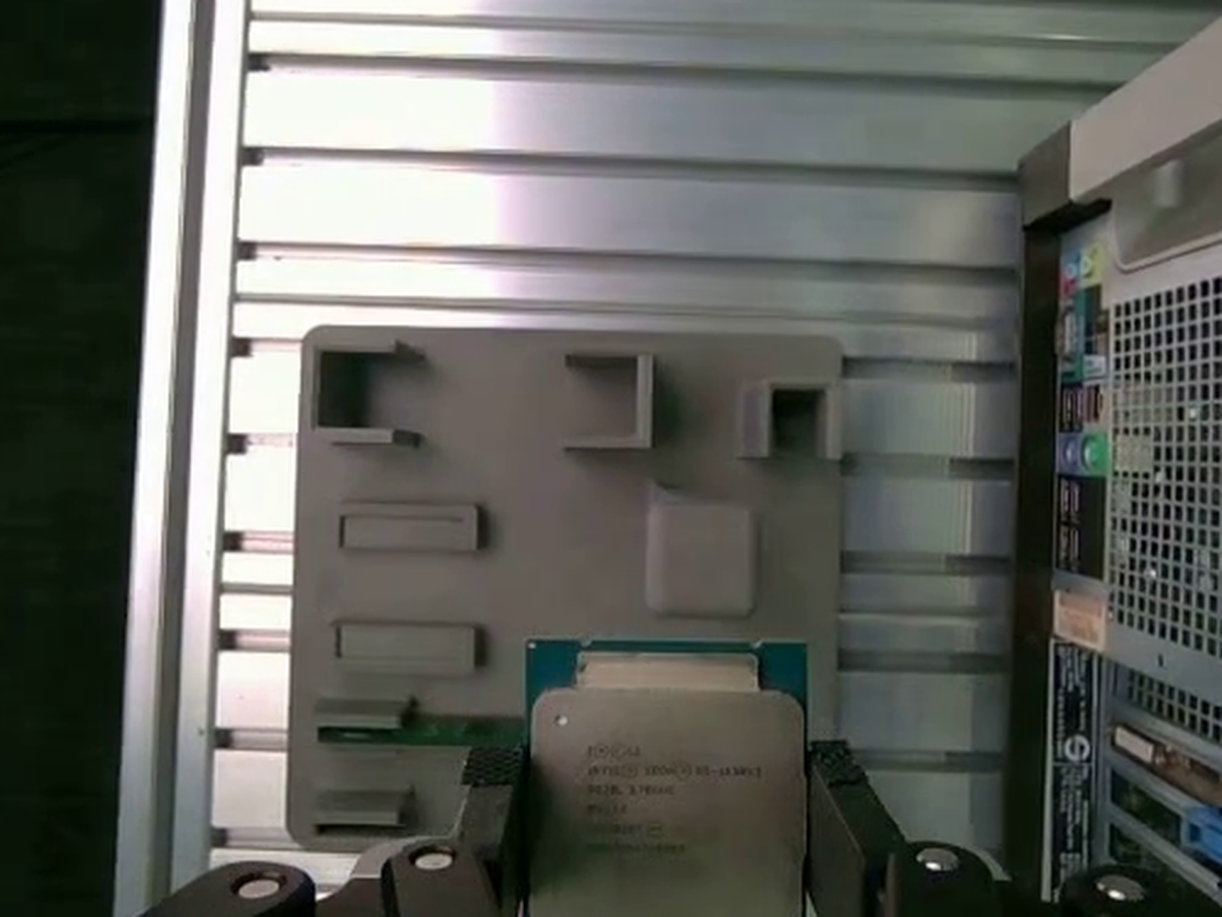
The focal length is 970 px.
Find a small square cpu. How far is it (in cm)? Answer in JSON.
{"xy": [668, 747], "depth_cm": 15.0}
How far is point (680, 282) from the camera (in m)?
0.402
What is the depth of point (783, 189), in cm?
40.2
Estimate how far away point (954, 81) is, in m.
0.404
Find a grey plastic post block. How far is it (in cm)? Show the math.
Position in the image: (575, 497)
Edge pixels: (297, 588), (837, 596)
Apparent span = sqrt((837 - 297)**2 + (596 - 588)**2) = 540 px
True span ~ 21.6 cm
Depth = focal length * true span / apparent span = 970 * 21.6 / 540 = 38.8 cm
